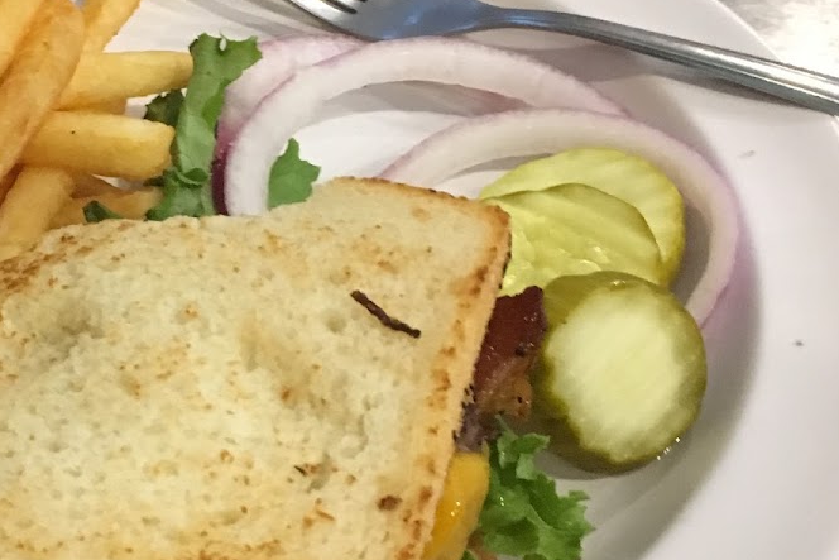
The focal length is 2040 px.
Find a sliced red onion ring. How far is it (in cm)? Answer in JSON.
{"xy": [386, 68], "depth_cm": 48.3}
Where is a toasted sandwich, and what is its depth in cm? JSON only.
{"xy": [161, 496], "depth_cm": 37.8}
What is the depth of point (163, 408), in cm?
38.6
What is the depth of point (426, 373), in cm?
39.1
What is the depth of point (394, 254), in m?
0.413
